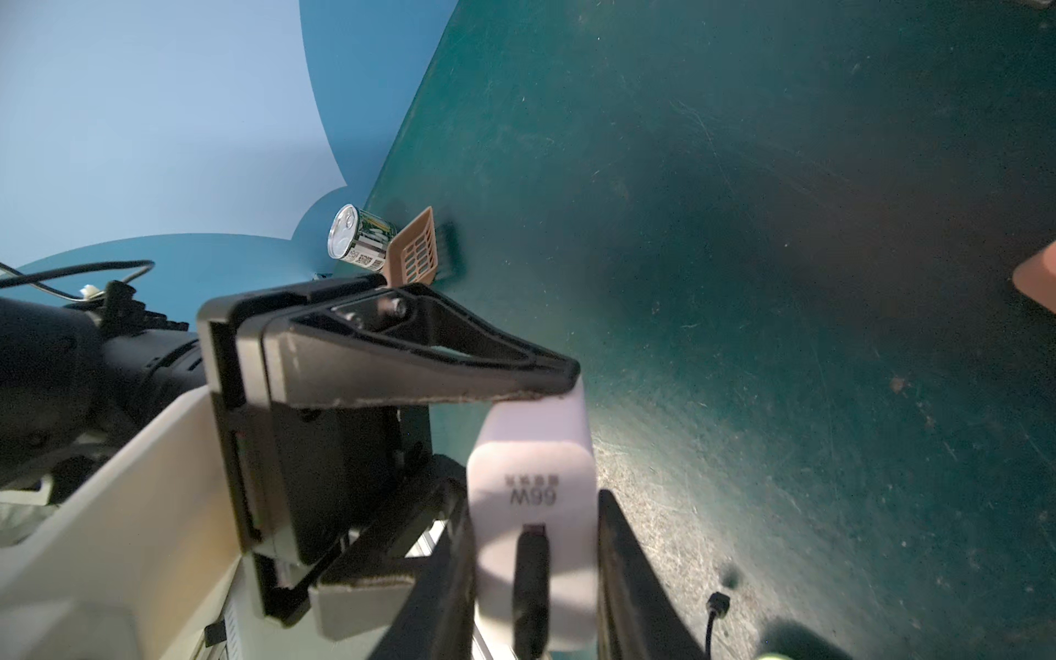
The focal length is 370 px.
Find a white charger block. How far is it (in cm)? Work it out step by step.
Location: (529, 468)
Edge pixels: (472, 521), (597, 511)
Apparent size = √((597 − 472)² + (521 − 511)²) = 125 px
Actual size ≈ 2.8 cm
Distance from the camera = focal length × actual size ÷ apparent size = 370 × 2.8 ÷ 125 = 8.3 cm
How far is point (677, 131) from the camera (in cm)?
31.1
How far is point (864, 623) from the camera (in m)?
0.191
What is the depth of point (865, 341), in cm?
21.3
